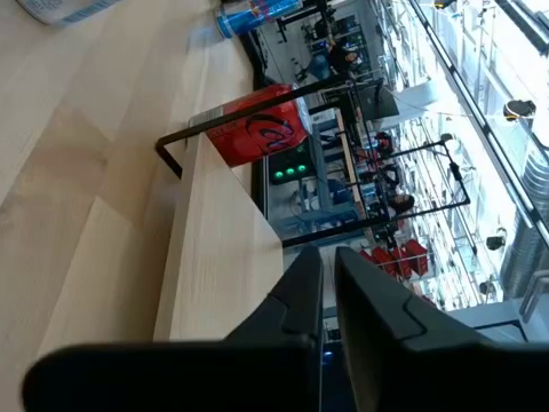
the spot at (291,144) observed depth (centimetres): 36.8
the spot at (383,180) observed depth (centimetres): 380.5
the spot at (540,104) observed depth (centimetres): 354.4
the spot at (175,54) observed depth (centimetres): 40.2
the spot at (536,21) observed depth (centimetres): 334.9
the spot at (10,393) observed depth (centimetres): 15.8
